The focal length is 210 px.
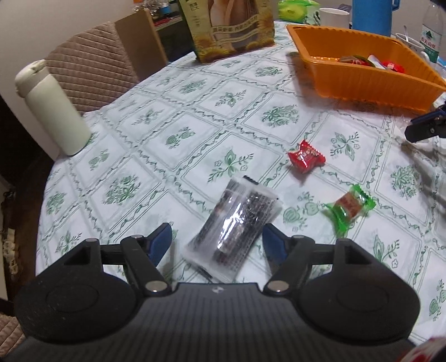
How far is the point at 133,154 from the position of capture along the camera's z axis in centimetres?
26.5

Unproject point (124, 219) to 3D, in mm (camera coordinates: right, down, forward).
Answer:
(-100, 46, 205)

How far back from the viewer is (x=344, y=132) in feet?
0.687

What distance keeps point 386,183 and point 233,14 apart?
1.289 feet

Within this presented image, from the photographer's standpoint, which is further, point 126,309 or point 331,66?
point 331,66

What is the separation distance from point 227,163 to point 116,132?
20.4cm

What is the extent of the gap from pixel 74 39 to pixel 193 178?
37.51 inches

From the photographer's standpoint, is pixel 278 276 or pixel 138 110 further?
pixel 138 110

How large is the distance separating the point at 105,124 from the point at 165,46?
3.444 ft

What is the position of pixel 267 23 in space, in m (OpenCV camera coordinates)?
(0.109, -0.338, 0.359)

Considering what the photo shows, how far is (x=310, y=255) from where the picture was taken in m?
0.083

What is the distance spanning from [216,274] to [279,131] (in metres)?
0.171

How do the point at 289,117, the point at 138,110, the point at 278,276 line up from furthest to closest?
1. the point at 138,110
2. the point at 289,117
3. the point at 278,276

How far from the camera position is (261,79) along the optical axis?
0.312 meters

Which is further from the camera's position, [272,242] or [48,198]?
[48,198]

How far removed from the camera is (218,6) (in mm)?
299

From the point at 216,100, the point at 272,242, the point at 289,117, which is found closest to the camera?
the point at 272,242

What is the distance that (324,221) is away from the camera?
159 mm

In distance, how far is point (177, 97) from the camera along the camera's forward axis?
1.082 ft

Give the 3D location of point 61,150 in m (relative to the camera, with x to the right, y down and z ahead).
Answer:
(-0.288, -0.047, 0.305)

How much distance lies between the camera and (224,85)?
0.322 meters

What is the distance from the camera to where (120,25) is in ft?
2.578

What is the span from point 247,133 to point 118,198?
6.72 inches
